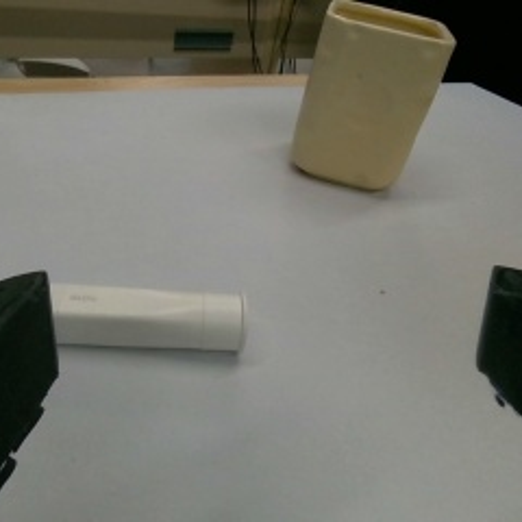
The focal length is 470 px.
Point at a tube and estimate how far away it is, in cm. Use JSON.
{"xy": [148, 318], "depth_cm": 19.6}
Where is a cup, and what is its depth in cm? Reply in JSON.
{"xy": [370, 92], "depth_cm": 30.2}
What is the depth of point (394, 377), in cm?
21.4
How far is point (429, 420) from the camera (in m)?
0.20
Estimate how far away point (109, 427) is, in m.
0.17
